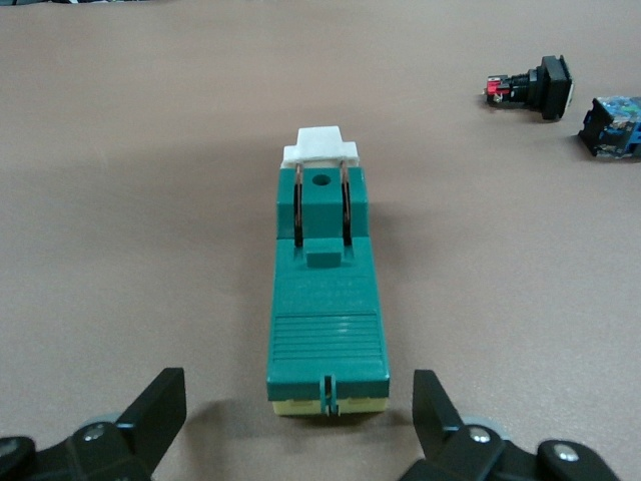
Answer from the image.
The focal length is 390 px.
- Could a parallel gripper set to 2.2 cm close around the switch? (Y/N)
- N.
